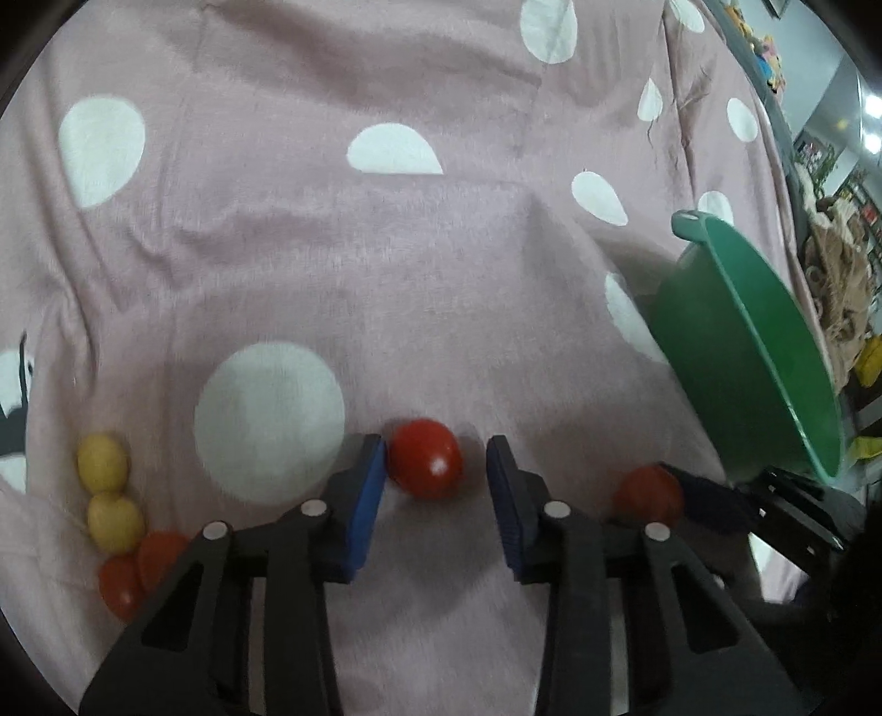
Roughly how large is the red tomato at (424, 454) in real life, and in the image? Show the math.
True size ≈ 2.9 cm
Endpoints: (423, 419), (426, 498)
Size in the image = √((426 - 423)² + (498 - 419)²) = 79 px
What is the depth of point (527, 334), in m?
0.164
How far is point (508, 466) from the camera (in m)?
0.102
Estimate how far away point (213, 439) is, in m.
0.113
